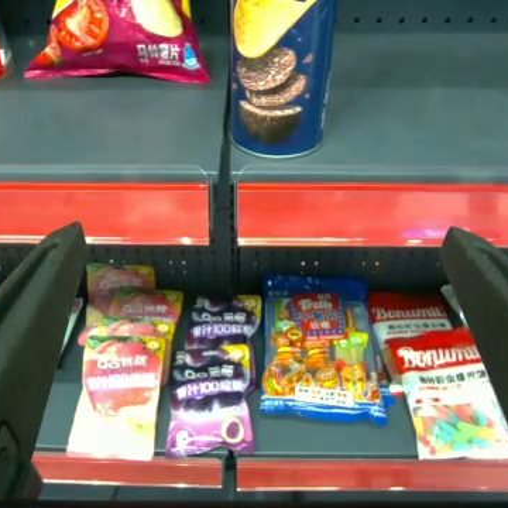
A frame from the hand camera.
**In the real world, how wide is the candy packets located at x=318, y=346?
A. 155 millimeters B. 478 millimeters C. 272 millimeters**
A

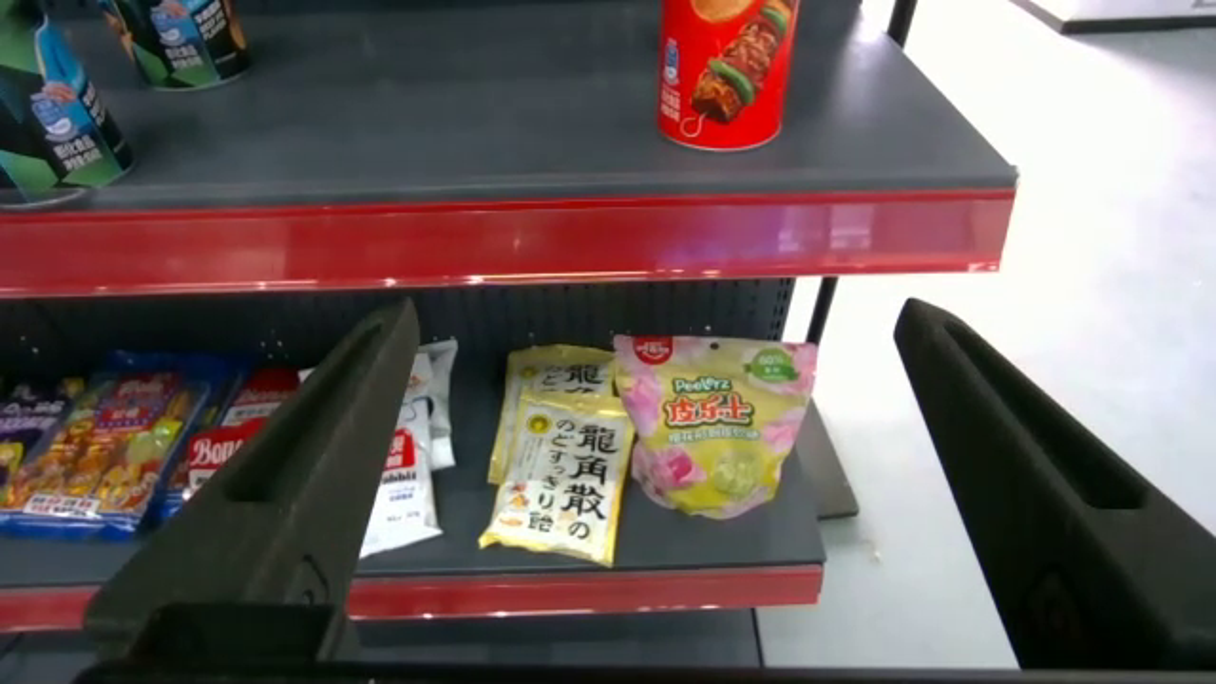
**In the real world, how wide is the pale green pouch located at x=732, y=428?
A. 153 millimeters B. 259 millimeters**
A

